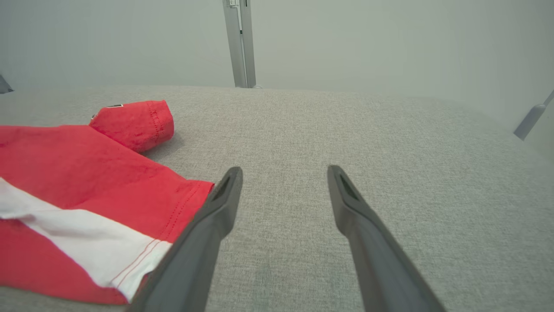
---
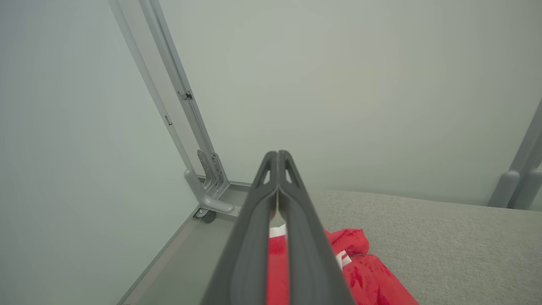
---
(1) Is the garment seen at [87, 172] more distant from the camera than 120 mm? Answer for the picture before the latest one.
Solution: yes
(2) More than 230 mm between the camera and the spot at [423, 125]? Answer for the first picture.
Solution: yes
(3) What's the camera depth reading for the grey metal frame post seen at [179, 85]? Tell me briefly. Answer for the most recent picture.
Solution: I'd say 735 mm.
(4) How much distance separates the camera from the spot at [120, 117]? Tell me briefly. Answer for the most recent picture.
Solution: That's 553 mm.
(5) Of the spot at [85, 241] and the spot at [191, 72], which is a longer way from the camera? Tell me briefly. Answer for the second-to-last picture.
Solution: The spot at [191, 72].
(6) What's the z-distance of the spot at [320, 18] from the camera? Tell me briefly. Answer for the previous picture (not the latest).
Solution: Depth: 591 mm.
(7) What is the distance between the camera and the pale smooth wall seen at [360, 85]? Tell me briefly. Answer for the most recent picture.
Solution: It's roughly 534 mm from the lens.
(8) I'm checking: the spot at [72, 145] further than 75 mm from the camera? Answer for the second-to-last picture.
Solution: yes
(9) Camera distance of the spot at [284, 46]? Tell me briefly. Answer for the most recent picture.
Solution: Maybe 552 mm.
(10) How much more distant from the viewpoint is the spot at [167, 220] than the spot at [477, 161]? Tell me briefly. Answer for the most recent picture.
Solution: 194 mm farther.
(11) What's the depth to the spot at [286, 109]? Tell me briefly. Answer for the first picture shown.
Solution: It's roughly 322 mm from the lens.
